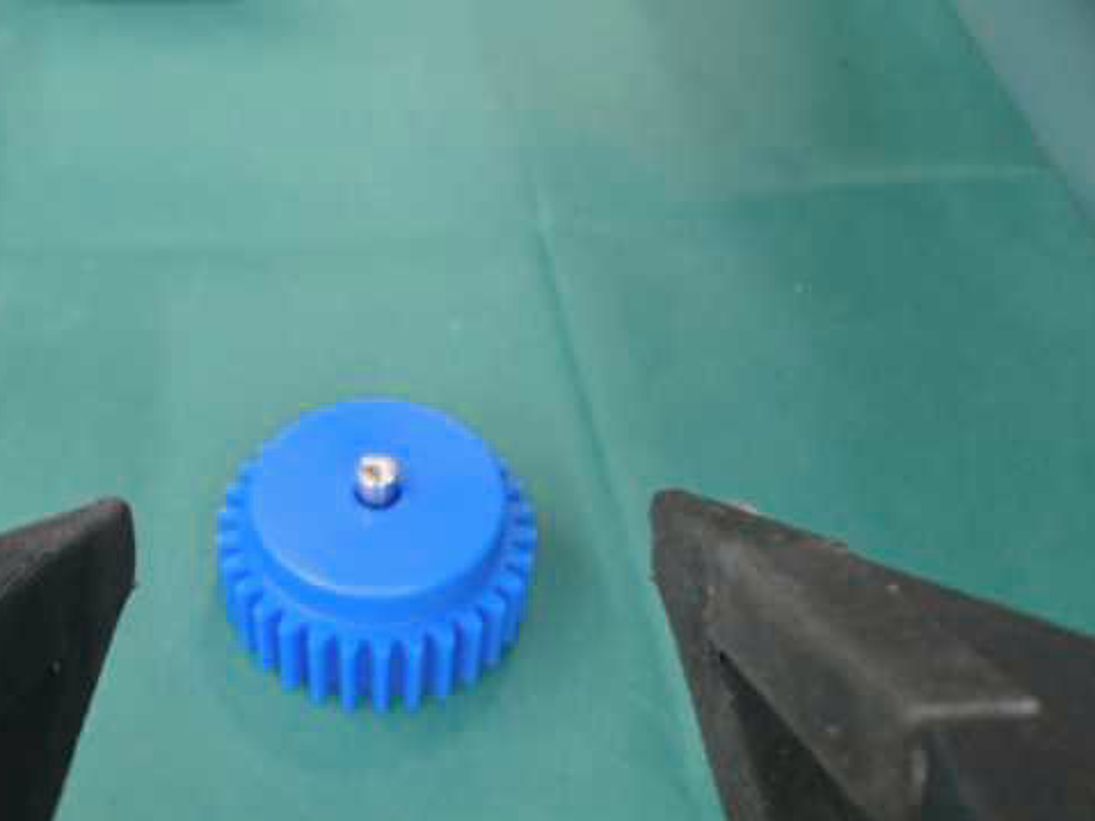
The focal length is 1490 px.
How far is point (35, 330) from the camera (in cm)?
49.6
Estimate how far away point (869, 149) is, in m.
0.569
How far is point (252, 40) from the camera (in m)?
0.610
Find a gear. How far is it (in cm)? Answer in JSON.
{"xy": [376, 552], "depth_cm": 39.3}
